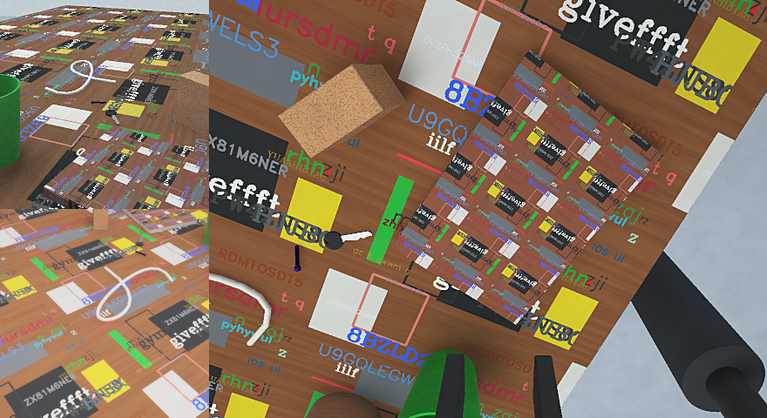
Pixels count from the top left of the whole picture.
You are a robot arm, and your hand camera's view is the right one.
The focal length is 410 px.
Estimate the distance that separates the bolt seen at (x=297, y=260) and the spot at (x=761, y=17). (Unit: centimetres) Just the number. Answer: 48
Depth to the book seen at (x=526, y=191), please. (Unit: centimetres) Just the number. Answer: 38
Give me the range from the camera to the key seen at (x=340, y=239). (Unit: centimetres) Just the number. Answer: 41
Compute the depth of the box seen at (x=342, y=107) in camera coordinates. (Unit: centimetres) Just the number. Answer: 30
